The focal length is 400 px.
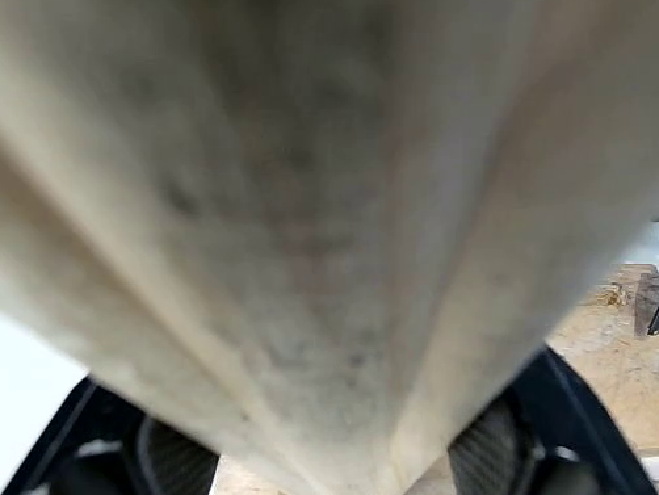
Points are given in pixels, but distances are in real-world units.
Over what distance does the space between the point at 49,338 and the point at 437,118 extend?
53mm

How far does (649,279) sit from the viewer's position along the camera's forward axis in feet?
0.643

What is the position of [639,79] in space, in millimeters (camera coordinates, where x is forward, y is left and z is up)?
(33, -27, 14)

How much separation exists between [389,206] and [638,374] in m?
0.172

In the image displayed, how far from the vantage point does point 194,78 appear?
0.033m

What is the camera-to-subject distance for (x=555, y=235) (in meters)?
0.041

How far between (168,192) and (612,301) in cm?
21.2

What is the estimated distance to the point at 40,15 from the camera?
0.107 ft

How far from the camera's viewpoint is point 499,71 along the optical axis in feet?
0.108

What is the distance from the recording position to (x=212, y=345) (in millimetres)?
53

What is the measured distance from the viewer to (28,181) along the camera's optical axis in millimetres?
40

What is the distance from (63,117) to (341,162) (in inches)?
0.97

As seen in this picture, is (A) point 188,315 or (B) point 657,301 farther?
(B) point 657,301

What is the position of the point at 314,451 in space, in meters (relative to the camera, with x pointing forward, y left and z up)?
(0.068, 0.003, -0.035)

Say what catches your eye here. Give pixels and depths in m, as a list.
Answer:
- tilted leg (320,180): 0.037 m

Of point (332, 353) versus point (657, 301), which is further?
point (657, 301)

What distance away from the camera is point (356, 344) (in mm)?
50

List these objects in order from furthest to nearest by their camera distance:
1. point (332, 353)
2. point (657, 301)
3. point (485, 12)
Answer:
1. point (657, 301)
2. point (332, 353)
3. point (485, 12)
